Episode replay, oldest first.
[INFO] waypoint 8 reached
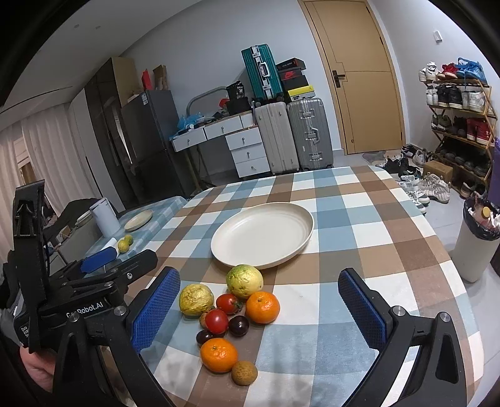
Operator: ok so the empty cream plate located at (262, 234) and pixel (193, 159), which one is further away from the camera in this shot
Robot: Pixel (193, 159).
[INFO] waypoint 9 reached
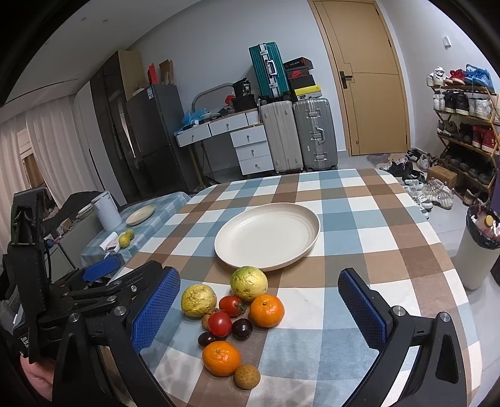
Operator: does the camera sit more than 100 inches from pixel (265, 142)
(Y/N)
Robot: N.
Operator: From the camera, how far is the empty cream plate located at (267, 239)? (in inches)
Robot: It's roughly 14.5 inches from the lens.
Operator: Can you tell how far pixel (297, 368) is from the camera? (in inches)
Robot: Roughly 6.1 inches from the viewpoint.
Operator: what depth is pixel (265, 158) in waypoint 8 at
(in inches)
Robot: Pixel (265, 158) in waypoint 8 sits about 77.3 inches away.
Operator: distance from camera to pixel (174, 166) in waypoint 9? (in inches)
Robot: The camera is 84.9 inches from pixel (174, 166) in waypoint 9.
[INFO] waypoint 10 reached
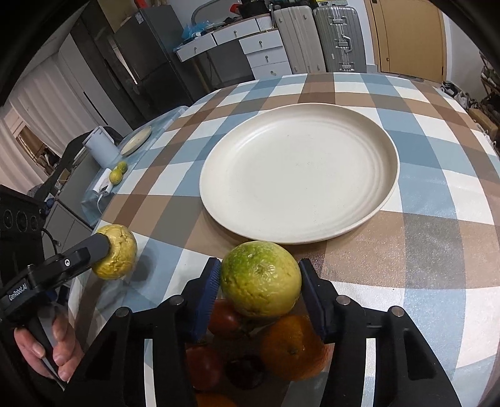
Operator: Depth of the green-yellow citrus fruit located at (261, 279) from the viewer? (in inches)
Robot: Roughly 3.7 inches.
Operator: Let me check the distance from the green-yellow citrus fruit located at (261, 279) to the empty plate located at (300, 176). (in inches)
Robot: approx 4.8 inches
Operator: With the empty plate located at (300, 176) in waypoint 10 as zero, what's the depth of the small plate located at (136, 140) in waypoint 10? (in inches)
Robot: By about 21.1 inches.
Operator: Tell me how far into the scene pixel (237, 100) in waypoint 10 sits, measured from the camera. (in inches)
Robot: Roughly 14.6 inches.
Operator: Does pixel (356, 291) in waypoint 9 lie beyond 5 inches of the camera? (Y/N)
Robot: N.
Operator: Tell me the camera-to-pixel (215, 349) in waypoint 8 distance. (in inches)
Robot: About 6.4 inches.
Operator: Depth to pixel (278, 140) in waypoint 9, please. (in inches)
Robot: Estimated at 72.6 inches.
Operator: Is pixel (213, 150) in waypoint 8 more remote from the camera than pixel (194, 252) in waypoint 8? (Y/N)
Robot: Y.
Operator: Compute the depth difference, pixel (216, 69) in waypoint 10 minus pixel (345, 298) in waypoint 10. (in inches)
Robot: About 67.1 inches further away.
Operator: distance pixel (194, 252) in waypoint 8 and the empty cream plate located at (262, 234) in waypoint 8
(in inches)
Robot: approx 6.2 inches
